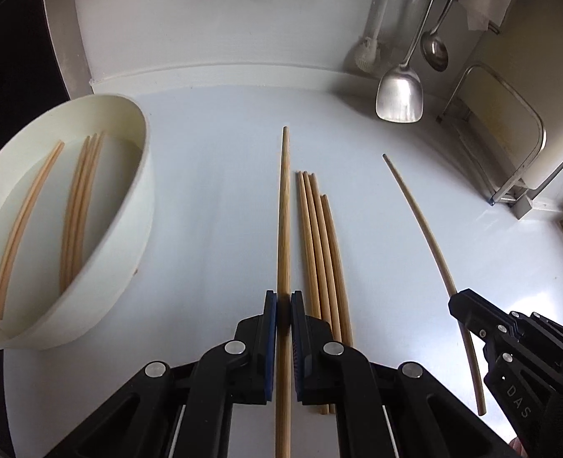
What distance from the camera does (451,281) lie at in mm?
158

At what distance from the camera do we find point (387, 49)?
0.326 m

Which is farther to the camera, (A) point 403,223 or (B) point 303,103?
(B) point 303,103

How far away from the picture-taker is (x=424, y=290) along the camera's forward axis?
0.225m

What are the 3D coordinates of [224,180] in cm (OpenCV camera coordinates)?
(-6.0, -5.2, 26.5)

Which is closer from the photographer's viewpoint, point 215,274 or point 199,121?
point 215,274

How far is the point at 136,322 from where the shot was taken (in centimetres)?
17.9

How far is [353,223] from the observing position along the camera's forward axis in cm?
25.6

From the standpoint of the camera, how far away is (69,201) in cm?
19.8

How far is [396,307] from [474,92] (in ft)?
1.369

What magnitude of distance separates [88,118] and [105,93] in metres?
0.048

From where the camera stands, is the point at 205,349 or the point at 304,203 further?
the point at 304,203

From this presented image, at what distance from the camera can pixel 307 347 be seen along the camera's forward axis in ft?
0.256

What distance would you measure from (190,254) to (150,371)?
0.163 m

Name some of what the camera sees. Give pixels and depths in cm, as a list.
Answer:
- white bowl [125, 239]: 15.2 cm
- steel spatula [400, 93]: 32.4 cm
- ladle [435, 53]: 27.1 cm

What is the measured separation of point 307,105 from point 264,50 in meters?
0.119

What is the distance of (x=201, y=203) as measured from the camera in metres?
0.246

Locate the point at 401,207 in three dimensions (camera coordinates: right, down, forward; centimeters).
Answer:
(14.1, -2.6, 27.7)
